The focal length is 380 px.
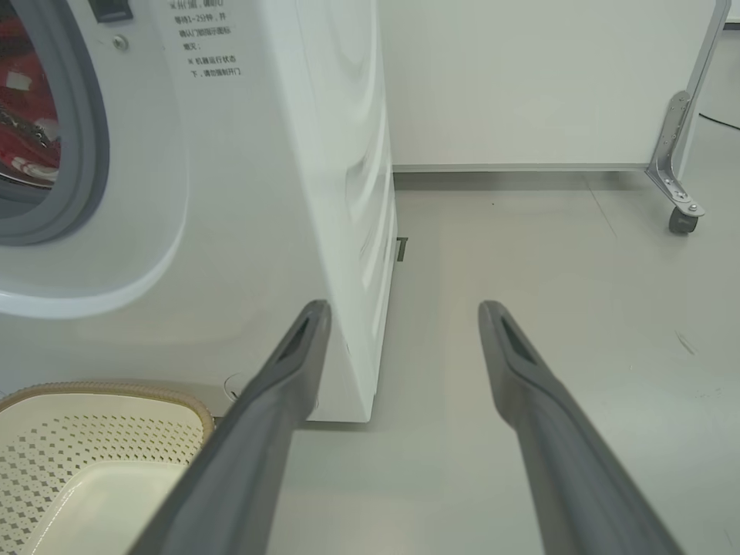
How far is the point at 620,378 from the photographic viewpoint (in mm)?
480

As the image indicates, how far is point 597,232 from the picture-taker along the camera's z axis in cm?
71.1

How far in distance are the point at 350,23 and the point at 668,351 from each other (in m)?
0.560

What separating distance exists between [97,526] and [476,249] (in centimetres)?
65.5

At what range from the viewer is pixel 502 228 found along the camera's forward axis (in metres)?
0.745

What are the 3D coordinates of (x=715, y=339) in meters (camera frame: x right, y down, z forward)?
(0.484, 0.087, 0.502)

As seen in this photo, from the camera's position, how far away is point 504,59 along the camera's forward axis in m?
0.653

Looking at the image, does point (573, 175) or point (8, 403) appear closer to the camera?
point (8, 403)

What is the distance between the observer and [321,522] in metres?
0.389

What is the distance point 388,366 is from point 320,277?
278 millimetres

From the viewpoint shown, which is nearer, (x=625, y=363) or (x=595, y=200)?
(x=625, y=363)

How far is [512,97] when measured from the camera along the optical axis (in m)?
0.697

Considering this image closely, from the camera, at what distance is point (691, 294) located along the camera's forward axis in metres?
0.568

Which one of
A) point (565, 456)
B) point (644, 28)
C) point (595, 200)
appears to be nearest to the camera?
point (565, 456)

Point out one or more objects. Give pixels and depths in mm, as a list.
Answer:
- wheeled white panel (536,78): 665 mm
- washing machine (243,193): 241 mm

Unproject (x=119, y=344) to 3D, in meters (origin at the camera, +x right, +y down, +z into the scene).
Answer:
(-0.242, 0.064, 0.375)

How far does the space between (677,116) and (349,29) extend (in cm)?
69.5

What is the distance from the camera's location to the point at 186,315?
33.3 cm
